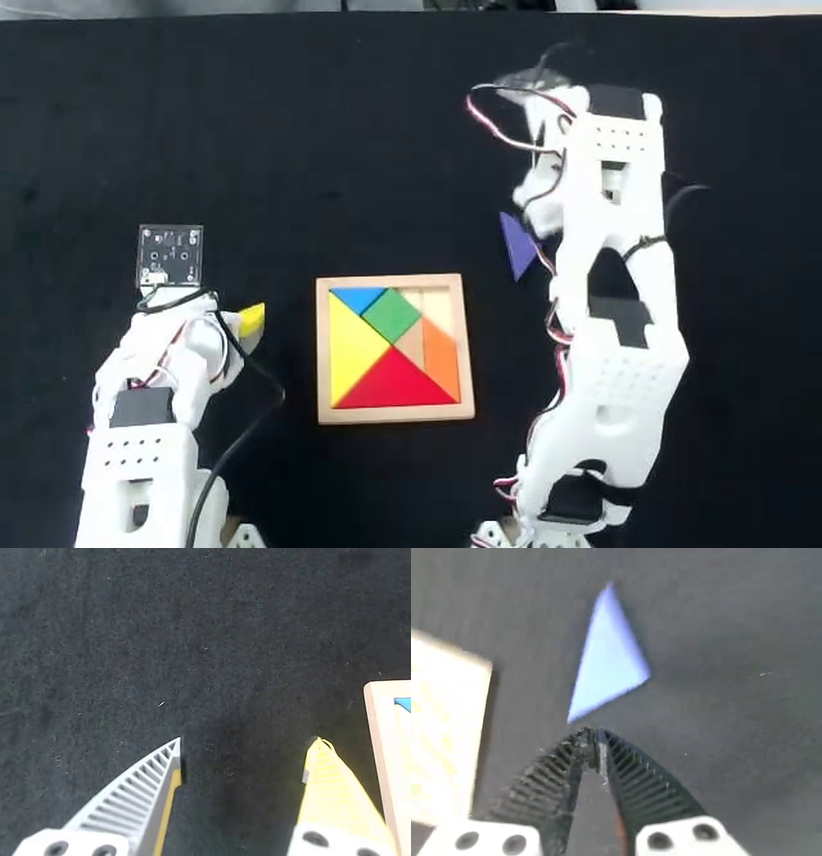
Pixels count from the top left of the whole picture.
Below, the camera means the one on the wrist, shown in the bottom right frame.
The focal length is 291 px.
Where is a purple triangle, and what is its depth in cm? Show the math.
Position in the image: (610, 657)
Opposite edges: (582, 651), (649, 667)
Size in the image = √((649 − 582)² + (667 − 651)²) = 69 px
Physical size ≈ 3.5 cm
Distance from the camera = focal length × physical size / size in the image = 291 × 3.5 / 69 = 14.8 cm
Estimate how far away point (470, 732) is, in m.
0.17
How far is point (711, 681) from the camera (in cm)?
15.4
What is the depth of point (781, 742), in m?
0.17
